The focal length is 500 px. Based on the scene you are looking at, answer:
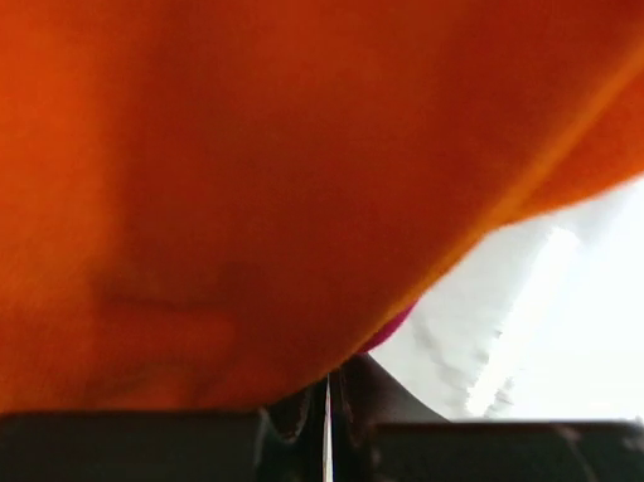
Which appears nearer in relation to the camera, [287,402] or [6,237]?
[287,402]

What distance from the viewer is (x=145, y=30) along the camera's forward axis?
113mm

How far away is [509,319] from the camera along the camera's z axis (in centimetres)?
15.9

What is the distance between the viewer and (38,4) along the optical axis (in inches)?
4.40

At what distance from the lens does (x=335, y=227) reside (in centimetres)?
12.4

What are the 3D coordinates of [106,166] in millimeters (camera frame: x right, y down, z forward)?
(-52, -18, 121)

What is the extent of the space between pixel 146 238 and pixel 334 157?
50 mm

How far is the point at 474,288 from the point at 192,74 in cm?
10.1

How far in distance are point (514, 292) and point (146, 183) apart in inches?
4.48

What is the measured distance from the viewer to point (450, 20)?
0.374ft

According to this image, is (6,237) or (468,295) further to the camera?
(468,295)

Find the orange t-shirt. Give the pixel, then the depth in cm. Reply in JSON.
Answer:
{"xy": [240, 149], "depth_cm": 12.1}

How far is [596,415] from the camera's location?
0.590 feet

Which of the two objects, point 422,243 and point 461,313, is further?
point 461,313

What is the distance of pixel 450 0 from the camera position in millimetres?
112

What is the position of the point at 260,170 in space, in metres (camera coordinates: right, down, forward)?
(-0.015, -0.017, 0.122)

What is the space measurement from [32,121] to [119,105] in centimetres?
2.0

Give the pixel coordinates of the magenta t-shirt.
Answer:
(393, 325)

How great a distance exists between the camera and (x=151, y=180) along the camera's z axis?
12.2 cm
